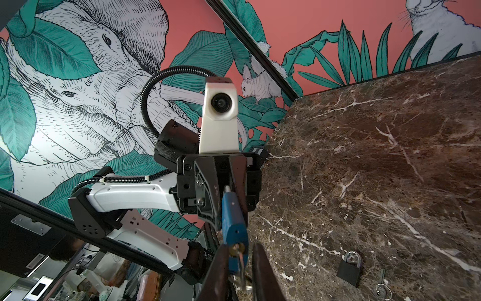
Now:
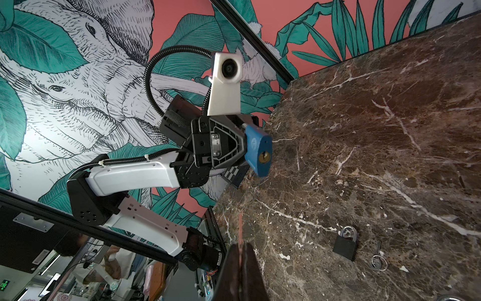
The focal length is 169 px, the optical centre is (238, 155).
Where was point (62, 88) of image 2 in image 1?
[74, 94]
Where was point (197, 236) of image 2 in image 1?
[197, 251]
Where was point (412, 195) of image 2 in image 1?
[416, 225]
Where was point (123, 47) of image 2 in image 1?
[136, 58]
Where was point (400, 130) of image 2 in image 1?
[403, 159]
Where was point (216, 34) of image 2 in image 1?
[226, 51]
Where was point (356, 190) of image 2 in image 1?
[360, 215]
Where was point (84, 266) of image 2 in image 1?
[77, 273]
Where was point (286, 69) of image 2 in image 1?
[291, 87]
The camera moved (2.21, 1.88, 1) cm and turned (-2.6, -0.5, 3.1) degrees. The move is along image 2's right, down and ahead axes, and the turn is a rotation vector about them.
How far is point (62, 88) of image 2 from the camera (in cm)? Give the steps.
Match in image 1: (74, 94)
Lens distortion: small
Corrected for the turn = (74, 94) rotated by (2.6, 0.5, -3.1) degrees = (71, 95)
Shift in x = 71 - 62 = 9 px, too small to triangulate
Estimated depth ≈ 58.6 cm
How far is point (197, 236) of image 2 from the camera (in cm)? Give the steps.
Match in image 1: (197, 251)
Lens distortion: small, but non-square pixels can throw off triangulation
Estimated depth ≈ 50.3 cm
